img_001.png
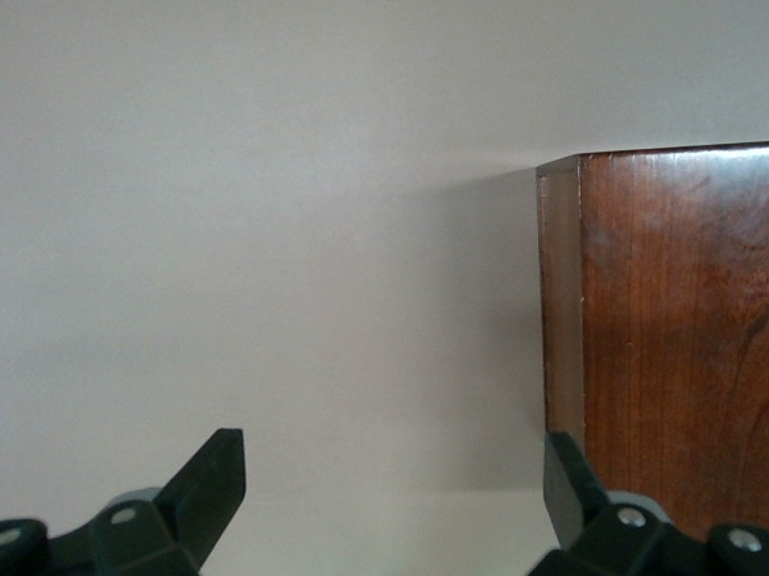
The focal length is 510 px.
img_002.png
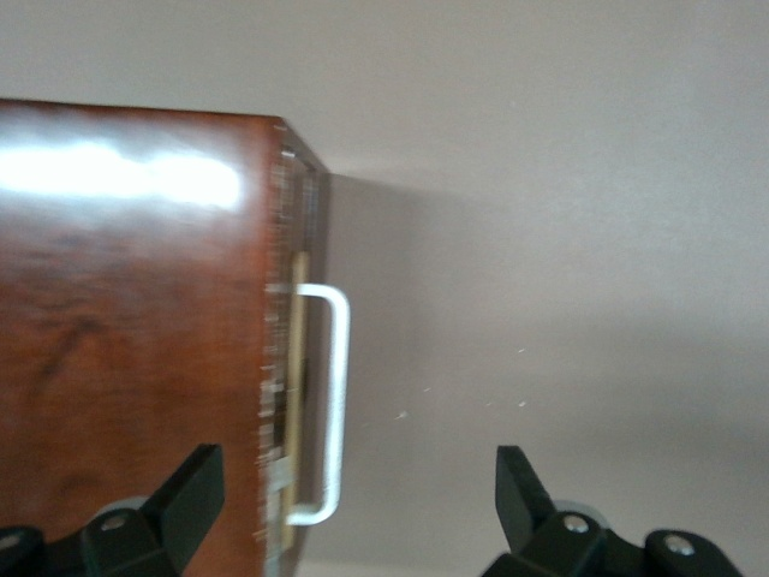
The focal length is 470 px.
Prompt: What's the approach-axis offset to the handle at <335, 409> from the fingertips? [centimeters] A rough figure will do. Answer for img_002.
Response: Approx. 15 centimeters.

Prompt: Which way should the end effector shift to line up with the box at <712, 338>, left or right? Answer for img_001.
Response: Right.

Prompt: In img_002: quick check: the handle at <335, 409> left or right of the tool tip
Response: Left.

